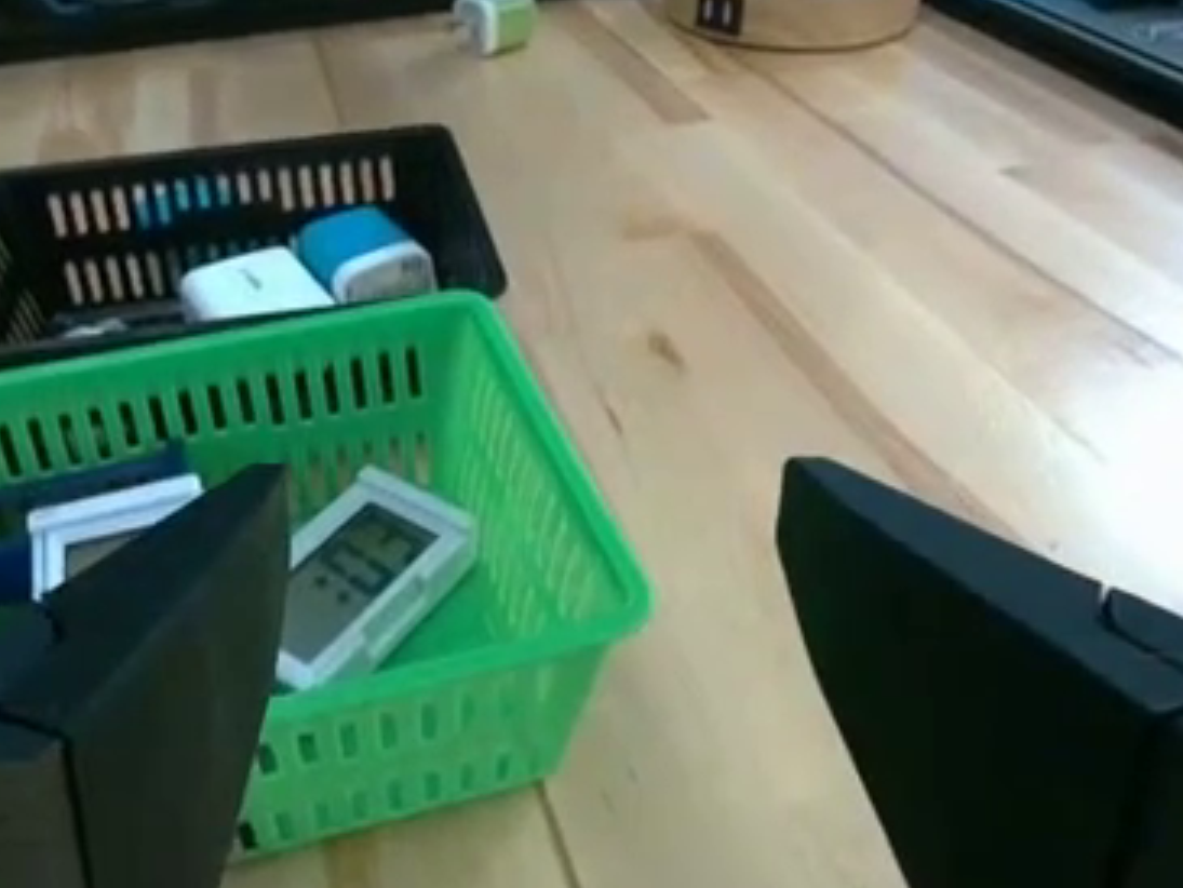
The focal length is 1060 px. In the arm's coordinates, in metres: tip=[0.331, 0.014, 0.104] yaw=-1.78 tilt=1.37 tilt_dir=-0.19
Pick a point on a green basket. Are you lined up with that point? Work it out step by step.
Green basket: pixel (384, 384)
Going straight down, the gripper lands: below the picture
Offset right in the picture ~ -0.037 m
Offset up in the picture ~ 0.138 m
Picture right, in the arm's axes = (cos(yaw), sin(yaw)) = (cos(-1.78), sin(-1.78)) = (-0.208, -0.978)
Picture up, in the arm's axes = (-sin(yaw), cos(yaw)) = (0.978, -0.208)
Move = offset right * picture right + offset up * picture up = -0.037 * (-0.208, -0.978) + 0.138 * (0.978, -0.208) = (0.143, 0.007) m
New position = tip + move = (0.331, 0.014) + (0.143, 0.007) = (0.474, 0.021) m
Length of the move = sqrt(0.143**2 + 0.007**2) = 0.143 m
Lined up (within 0.02 m)? 0.143 >= 0.02, so no
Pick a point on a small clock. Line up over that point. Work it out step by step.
Small clock: pixel (384, 552)
Going straight down, the gripper lands: below the picture
Offset right in the picture ~ -0.038 m
Offset up in the picture ~ 0.101 m
Picture right, in the arm's axes = (cos(yaw), sin(yaw)) = (cos(-1.78), sin(-1.78)) = (-0.208, -0.978)
Picture up, in the arm's axes = (-sin(yaw), cos(yaw)) = (0.978, -0.208)
Move = offset right * picture right + offset up * picture up = -0.038 * (-0.208, -0.978) + 0.101 * (0.978, -0.208) = (0.107, 0.016) m
New position = tip + move = (0.331, 0.014) + (0.107, 0.016) = (0.438, 0.030) m
Length of the move = sqrt(0.107**2 + 0.016**2) = 0.108 m
Lined up to begin with (within 0.02 m)? 0.108 >= 0.02, so no
